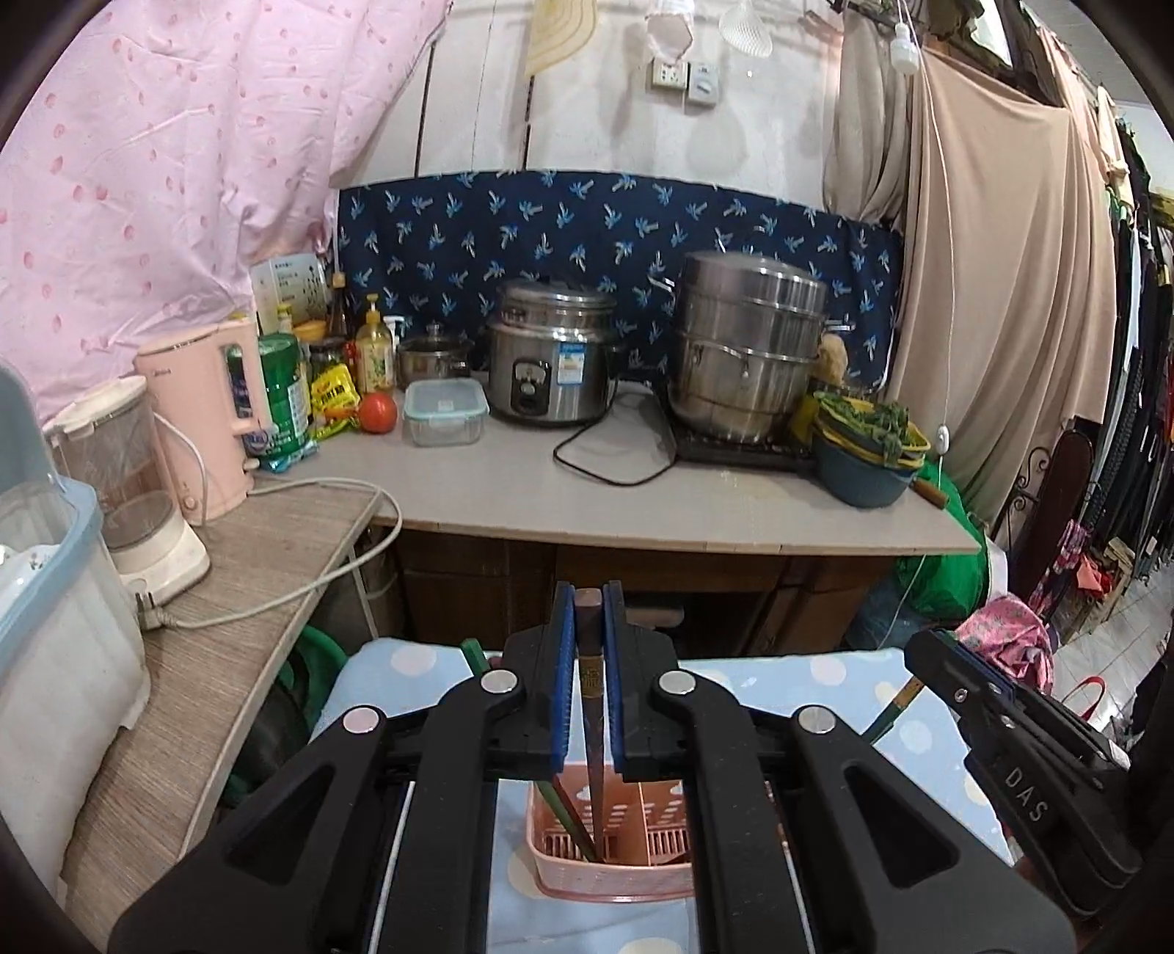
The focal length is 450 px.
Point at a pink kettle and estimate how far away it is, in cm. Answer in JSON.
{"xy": [205, 427], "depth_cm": 42.2}
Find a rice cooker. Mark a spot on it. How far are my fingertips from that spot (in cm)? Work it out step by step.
Where the fingertips would meet: at (587, 593), depth ≈ 13.1 cm
Rice cooker: at (549, 351), depth ≈ 77.8 cm
Ahead = object depth - fingertip depth = 77.8 - 13.1 = 64.7 cm
Right of the fingertips ≈ -7.0 cm
Down from the fingertips ≈ -25.4 cm
Distance = √(ahead² + right² + down²) = √(64.7² + (-7.0)² + (-25.4)²) = 69.9 cm
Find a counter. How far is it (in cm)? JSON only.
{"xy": [659, 505], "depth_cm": 66.9}
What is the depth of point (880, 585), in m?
0.907
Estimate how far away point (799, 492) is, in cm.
74.9
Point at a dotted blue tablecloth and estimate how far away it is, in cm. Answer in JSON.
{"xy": [829, 682], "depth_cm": 41.9}
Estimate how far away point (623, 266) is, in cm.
97.1
